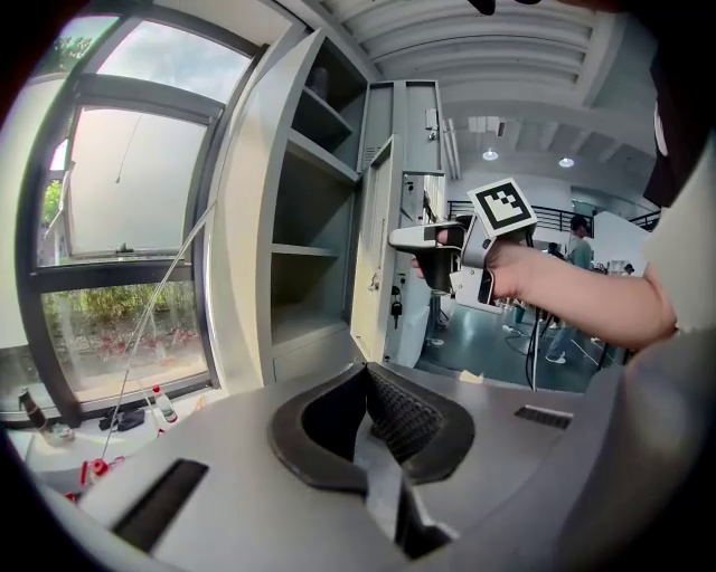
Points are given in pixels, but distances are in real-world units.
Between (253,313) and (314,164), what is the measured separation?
369 mm

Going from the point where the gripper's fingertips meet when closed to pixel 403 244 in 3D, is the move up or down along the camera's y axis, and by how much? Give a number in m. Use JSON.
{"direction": "up", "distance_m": 0.111}

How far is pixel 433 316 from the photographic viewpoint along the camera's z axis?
2.077 meters

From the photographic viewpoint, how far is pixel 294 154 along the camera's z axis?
1.025 ft

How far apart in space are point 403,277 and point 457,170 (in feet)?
20.726

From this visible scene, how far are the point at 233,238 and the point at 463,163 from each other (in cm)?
713.0

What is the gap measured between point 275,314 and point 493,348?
2.480 meters

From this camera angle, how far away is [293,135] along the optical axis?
10.51 inches

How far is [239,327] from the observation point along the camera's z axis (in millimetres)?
343

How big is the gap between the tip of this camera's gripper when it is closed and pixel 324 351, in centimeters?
39.8

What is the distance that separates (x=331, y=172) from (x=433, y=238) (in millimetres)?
355

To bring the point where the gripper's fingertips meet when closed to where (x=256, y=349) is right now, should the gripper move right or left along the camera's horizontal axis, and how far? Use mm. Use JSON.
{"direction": "left", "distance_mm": 215}

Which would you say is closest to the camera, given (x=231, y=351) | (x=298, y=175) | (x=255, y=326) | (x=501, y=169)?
(x=255, y=326)

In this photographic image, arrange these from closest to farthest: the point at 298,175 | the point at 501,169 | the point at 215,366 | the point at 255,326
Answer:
the point at 255,326 < the point at 298,175 < the point at 215,366 < the point at 501,169

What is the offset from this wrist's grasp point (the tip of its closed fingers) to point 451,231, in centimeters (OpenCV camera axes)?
(11.1, -12.0, 8.9)

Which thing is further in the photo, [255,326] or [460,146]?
[460,146]

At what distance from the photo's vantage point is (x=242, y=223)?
30.3cm

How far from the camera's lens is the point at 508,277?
0.166m

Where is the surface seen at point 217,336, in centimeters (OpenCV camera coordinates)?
(-55.9, 21.1, 53.2)

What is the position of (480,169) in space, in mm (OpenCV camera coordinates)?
(4102, -3894, 4366)

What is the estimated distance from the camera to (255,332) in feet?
0.951

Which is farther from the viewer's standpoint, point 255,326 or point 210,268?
point 210,268

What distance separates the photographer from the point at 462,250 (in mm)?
175

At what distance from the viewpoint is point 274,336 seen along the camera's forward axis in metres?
0.357

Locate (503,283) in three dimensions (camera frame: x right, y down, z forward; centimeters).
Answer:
(17.7, 0.0, 17.1)

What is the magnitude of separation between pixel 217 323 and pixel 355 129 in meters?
0.858
